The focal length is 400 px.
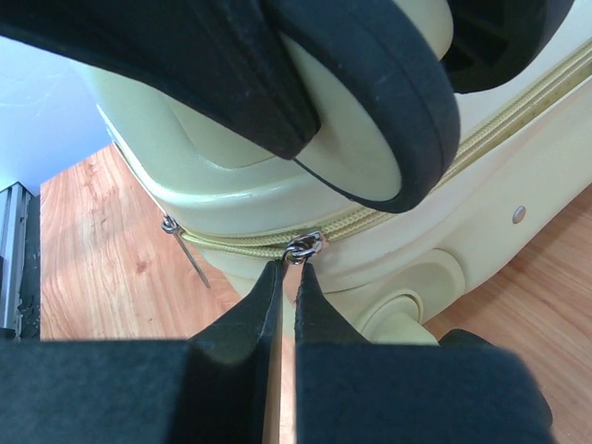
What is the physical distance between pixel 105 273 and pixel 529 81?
0.425 m

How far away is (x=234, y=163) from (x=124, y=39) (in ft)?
0.212

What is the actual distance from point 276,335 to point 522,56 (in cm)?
7.3

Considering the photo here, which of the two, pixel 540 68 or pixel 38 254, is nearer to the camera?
pixel 540 68

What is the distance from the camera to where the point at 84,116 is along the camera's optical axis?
68.2cm

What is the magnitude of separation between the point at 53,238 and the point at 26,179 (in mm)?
246

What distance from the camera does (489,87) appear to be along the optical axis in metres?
0.087

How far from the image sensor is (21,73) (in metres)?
0.616

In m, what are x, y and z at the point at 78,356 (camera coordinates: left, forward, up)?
(0.018, 0.034, -0.011)

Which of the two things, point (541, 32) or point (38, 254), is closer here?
point (541, 32)

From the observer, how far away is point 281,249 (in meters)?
0.139

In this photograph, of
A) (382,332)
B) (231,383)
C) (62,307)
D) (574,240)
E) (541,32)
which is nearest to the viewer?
(231,383)

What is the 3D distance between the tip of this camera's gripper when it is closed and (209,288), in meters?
0.234

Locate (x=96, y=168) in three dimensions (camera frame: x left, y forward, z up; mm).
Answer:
(309, 623, 83)

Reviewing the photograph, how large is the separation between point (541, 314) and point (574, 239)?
0.224 ft

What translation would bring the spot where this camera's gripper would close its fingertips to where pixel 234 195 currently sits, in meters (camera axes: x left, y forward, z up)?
(0.018, -0.021, 0.027)

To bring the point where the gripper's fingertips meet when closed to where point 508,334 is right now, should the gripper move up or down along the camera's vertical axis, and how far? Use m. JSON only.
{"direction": "down", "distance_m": 0.053}

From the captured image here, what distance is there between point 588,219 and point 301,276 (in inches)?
10.33

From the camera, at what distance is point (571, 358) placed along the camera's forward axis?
227 mm

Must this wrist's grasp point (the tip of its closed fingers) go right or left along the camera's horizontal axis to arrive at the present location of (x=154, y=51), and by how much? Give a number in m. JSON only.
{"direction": "left", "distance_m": 0.021}

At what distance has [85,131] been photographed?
0.694 meters

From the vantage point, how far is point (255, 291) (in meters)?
0.111

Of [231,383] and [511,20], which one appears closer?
[231,383]

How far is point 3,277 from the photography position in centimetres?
49.7

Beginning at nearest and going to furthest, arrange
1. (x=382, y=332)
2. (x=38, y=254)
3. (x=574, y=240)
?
(x=382, y=332) < (x=574, y=240) < (x=38, y=254)

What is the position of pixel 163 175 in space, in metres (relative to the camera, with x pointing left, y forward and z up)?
(0.046, 0.138, 0.016)

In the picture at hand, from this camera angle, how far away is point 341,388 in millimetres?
31
